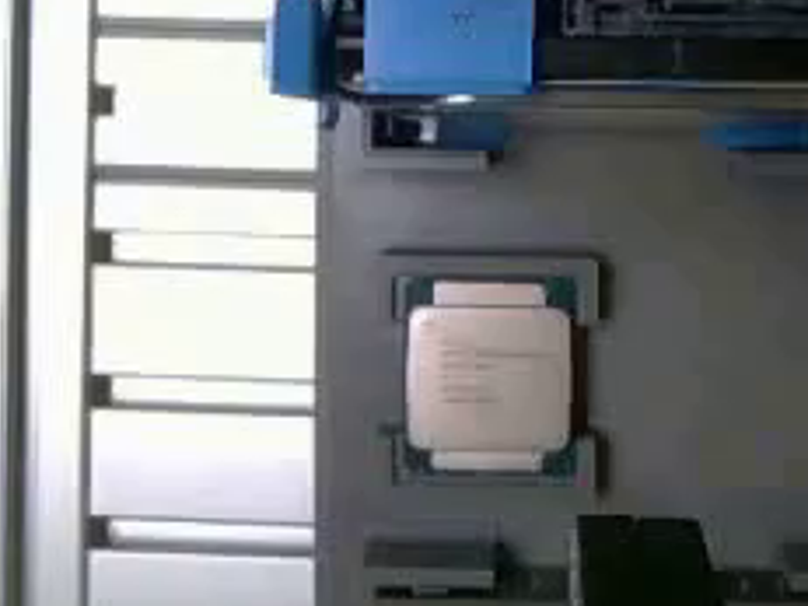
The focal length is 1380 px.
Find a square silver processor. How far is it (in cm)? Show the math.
Position in the image: (487, 345)
Edges: (489, 285), (489, 471)
Span in the image = 471 - 285 = 186 px
Actual span ≈ 4.9 cm
Depth = focal length * actual span / span in the image = 1380 * 4.9 / 186 = 36.4 cm
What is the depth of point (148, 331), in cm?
38.0
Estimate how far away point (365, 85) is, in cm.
21.5
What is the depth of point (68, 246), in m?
0.38
